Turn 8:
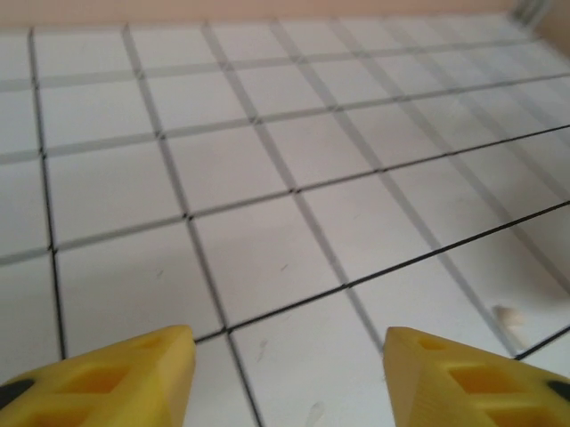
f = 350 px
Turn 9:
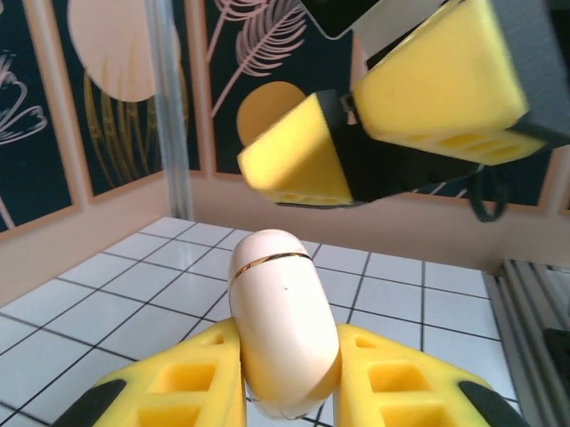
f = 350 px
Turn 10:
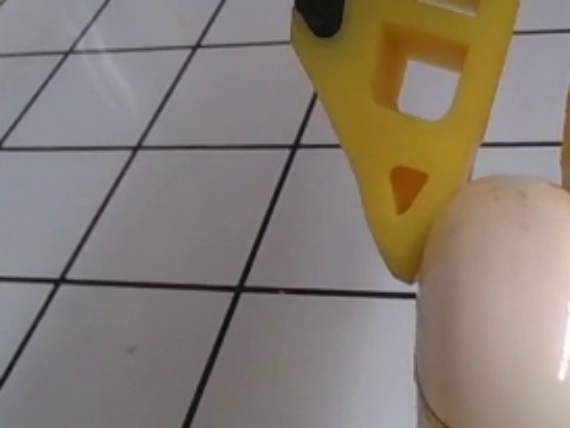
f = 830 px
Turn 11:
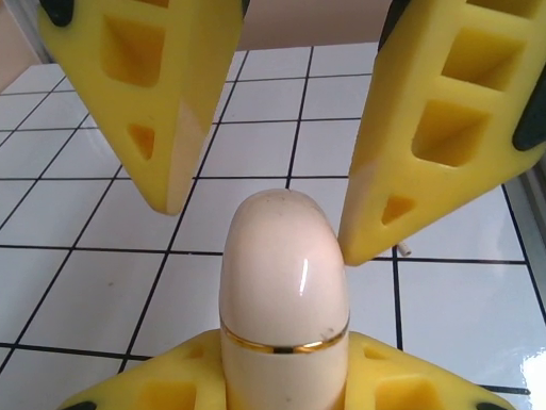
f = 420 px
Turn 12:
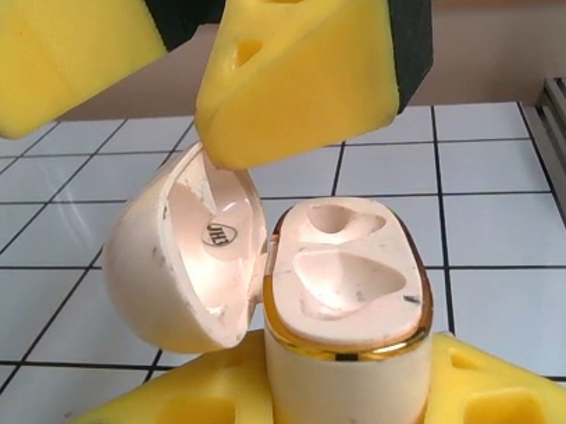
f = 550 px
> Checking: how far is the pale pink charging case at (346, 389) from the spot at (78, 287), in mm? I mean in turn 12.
446 millimetres.
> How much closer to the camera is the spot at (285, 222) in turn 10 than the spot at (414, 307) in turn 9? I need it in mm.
110 millimetres.
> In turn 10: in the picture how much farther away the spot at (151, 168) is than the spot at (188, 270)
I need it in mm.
66 millimetres.
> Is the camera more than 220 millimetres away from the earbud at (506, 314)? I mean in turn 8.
Yes.
